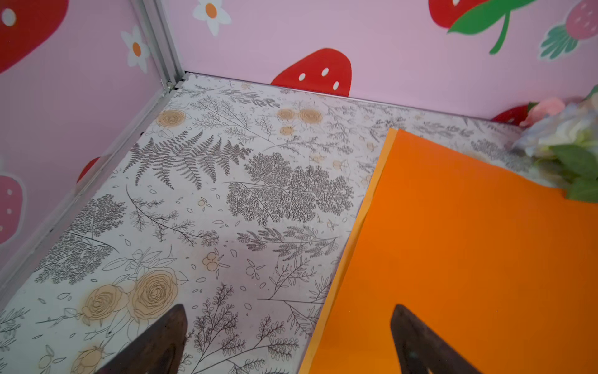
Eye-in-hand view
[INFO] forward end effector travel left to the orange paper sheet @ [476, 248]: 0.114 m
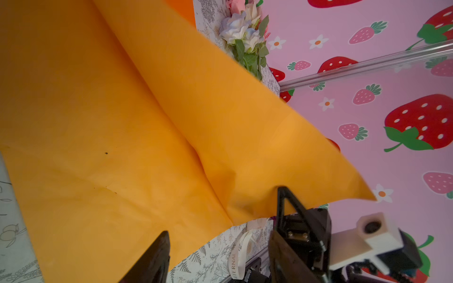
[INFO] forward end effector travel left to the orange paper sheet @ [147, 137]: 0.154 m
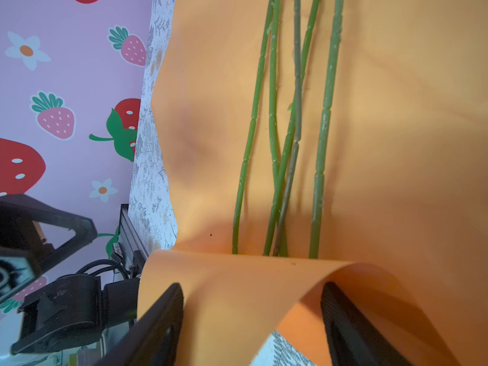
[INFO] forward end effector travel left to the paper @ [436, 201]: 0.016 m
